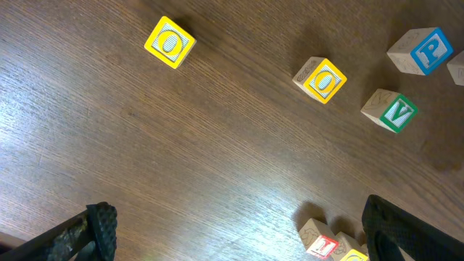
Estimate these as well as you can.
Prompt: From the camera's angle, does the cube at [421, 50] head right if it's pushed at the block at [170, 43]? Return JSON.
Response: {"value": "no"}

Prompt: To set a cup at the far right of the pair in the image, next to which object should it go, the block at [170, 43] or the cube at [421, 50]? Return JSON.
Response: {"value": "the cube"}

